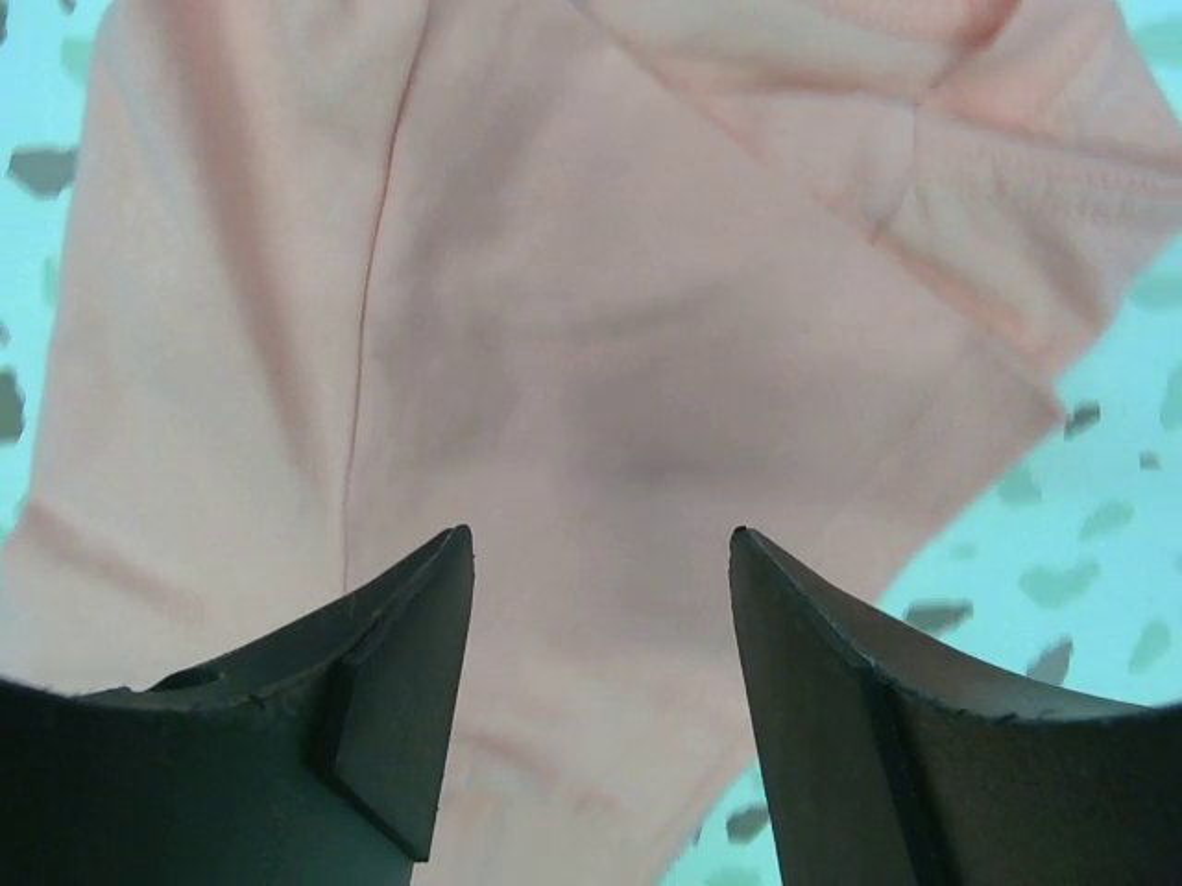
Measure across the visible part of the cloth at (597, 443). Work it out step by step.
Physical span: about 27.5 cm
Edge pixels: (37, 443), (1031, 443)
Span in pixels = 1031 - 37 = 994 px
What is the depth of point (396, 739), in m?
0.09
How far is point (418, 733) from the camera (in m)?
0.10
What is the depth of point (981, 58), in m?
0.16
